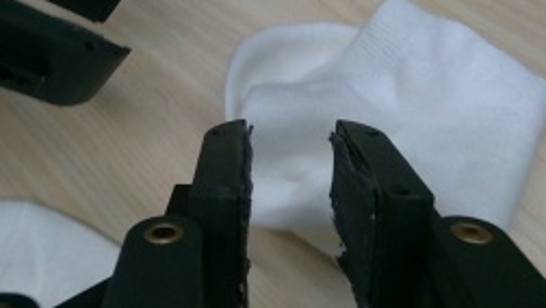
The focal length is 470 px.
Q1. What depth does the camera see point [252, 300] at? Reply in plain English.
A1. Somewhere near 13.9 cm.

Q2. What's the distance from my viewpoint to the crumpled sock seen at [399, 107]? Reply in plain English.
A2. Depth: 14.6 cm.

Q3. Can you estimate how far point [315, 118] is from the crumpled sock seen at [399, 107]? Reply in plain English.
A3. It comes to 2.9 cm.

Q4. Please tell me whether point [128, 64] or point [104, 65] is farther from the camera. Reply in plain English.
A4. Point [128, 64] sits farther back.

